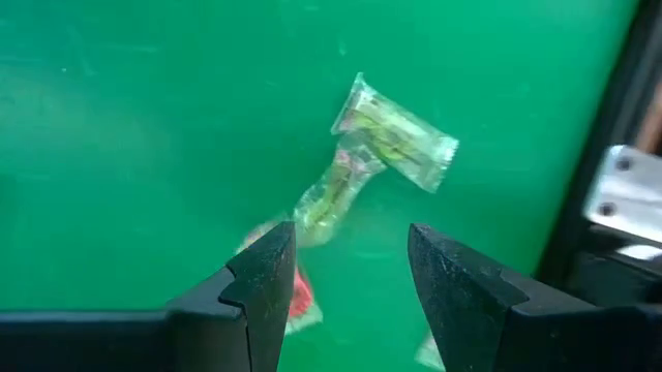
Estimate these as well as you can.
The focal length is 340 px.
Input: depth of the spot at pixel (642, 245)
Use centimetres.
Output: approx. 19 centimetres
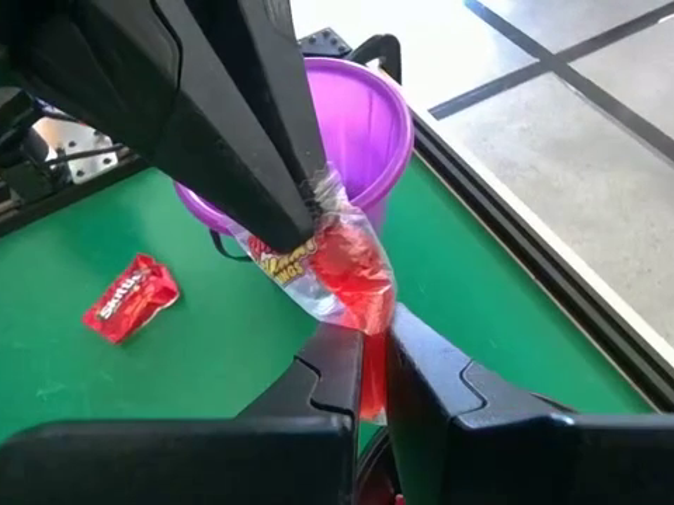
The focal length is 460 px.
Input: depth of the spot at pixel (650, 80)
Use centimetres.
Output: approx. 165 centimetres
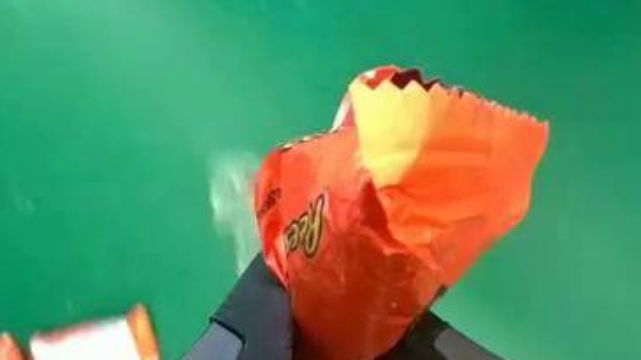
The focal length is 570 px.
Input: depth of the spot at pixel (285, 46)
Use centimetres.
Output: approx. 30 centimetres
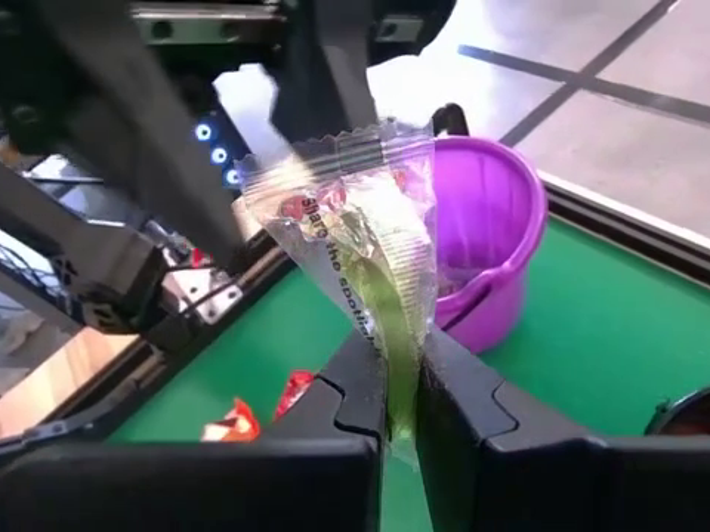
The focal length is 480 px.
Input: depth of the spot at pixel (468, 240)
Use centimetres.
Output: approx. 46 centimetres
